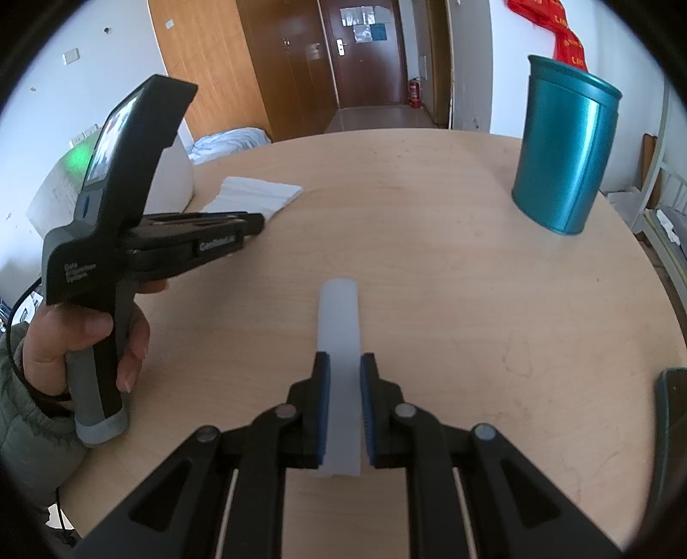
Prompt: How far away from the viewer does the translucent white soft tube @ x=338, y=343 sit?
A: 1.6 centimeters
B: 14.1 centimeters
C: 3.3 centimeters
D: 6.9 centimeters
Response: B: 14.1 centimeters

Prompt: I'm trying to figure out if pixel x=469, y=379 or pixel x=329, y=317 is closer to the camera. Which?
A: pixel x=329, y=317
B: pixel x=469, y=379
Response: B: pixel x=469, y=379

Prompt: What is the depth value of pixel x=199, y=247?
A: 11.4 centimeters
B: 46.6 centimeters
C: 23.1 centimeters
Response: A: 11.4 centimeters

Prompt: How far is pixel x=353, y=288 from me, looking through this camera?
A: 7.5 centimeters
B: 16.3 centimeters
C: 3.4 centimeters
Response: B: 16.3 centimeters

